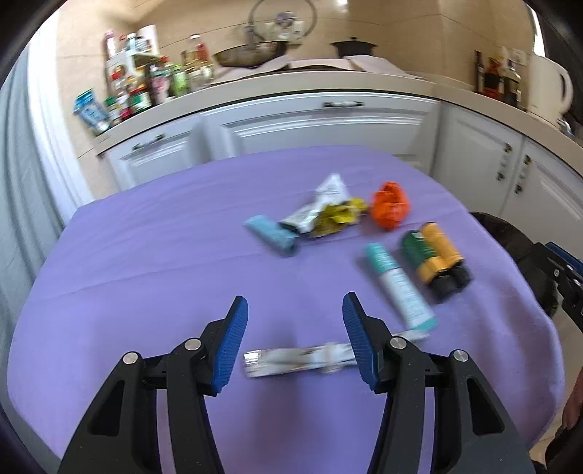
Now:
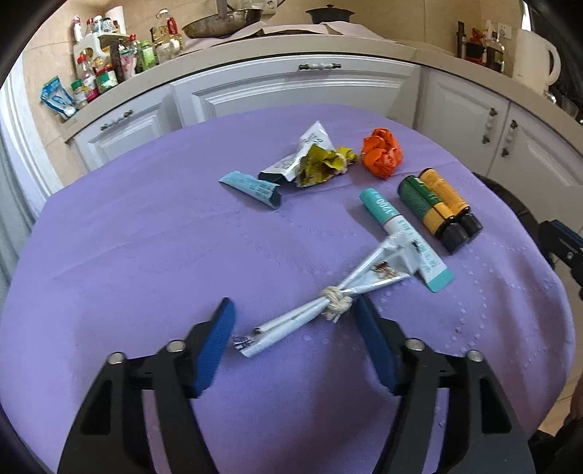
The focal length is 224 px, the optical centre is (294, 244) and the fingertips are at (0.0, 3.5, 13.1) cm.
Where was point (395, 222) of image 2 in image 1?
[389, 275]
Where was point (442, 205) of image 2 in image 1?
[434, 260]
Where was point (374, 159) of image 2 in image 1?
[381, 213]
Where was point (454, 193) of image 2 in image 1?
[450, 246]
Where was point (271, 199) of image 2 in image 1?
[287, 249]
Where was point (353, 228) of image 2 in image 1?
[355, 278]
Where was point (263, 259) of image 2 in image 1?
[278, 301]
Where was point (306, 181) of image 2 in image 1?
[319, 233]
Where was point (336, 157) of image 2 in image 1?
[348, 210]
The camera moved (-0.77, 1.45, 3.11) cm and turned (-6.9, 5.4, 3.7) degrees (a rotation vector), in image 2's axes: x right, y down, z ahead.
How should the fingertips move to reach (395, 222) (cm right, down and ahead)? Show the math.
Same point in image 1: (389, 275)
Lens distortion: small
Without the rotation = (389, 275) rotated by (6.9, -5.4, -3.7) degrees = (365, 242)
Parallax in x = 365 - 395 = -30 px
Pixels from centre = 365 - 294 = 71 px
Depth = (focal length * move right - pixels from centre * move ahead) / parallax = (224 * (-0.77) - 71 * 3.11) / (-30) = (-172.48 - 220.81) / (-30) = -393.29 / (-30) = 13.1 cm
Right of the camera ~ 6.4 cm
Down from the camera ~ -1.4 cm
Offset = (right, down, depth) - fingertips = (6.4, -1.4, 13.1) - (0.0, 3.5, 13.1) = (6.4, -4.9, 0.0) cm
Between the fingers? no
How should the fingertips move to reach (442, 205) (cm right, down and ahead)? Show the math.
Same point in image 1: (434, 260)
Lens distortion: too large to triangulate
Depth ~ 13.7 cm
Right of the camera ~ 10.9 cm
Down from the camera ~ -2.9 cm
Offset = (right, down, depth) - fingertips = (10.9, -2.9, 13.7) - (0.0, 3.5, 13.1) = (10.9, -6.4, 0.6) cm
Between the fingers? no
